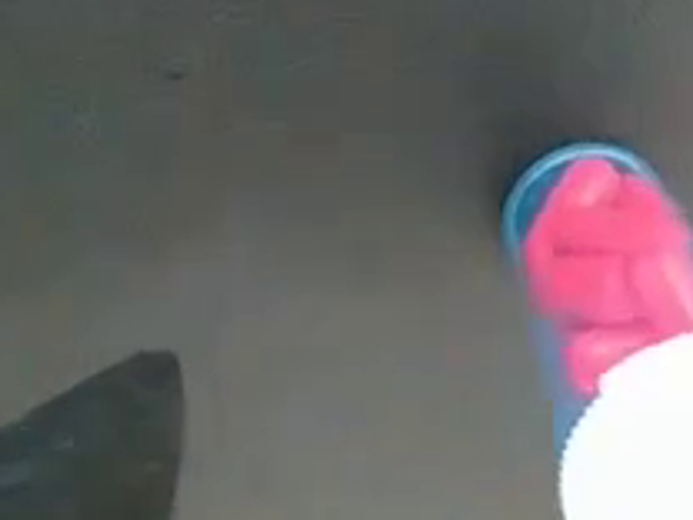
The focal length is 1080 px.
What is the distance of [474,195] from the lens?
14.6cm

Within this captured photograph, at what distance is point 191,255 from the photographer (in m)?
0.147

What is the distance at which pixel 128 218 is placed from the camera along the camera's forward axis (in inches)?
5.67

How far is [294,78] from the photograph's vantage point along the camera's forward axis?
13.7cm

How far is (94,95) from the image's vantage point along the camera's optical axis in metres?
0.136

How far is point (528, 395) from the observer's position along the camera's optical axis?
0.161 metres

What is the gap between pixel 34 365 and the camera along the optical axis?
0.153m

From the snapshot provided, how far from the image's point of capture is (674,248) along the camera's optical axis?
0.109 meters

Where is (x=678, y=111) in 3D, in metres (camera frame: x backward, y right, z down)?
(-0.142, 0.045, -0.020)

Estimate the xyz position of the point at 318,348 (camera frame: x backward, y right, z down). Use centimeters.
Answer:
(-15.5, -0.4, 1.2)

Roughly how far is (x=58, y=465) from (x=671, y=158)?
0.096 meters

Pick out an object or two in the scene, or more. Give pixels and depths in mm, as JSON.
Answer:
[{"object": "white cap", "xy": [664, 401], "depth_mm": 84}]

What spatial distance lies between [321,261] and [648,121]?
0.048 metres

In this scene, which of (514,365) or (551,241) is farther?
(514,365)

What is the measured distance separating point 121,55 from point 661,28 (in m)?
0.069
